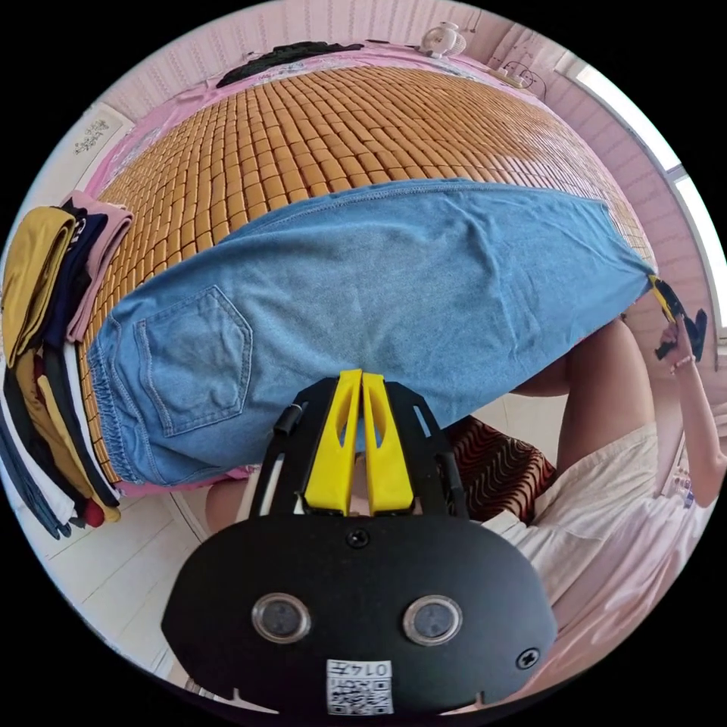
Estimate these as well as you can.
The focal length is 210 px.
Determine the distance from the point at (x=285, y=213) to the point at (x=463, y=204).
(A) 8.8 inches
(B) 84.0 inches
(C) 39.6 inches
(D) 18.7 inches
(A) 8.8 inches
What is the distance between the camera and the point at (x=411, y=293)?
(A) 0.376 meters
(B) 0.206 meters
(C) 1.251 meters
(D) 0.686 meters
(B) 0.206 meters
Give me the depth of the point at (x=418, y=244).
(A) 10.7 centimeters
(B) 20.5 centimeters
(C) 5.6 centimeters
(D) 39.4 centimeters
(B) 20.5 centimeters
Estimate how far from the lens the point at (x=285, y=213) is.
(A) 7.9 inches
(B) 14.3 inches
(A) 7.9 inches
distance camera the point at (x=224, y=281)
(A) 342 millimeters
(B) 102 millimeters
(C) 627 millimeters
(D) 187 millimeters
(D) 187 millimeters
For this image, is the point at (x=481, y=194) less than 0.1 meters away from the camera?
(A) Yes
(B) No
(B) No
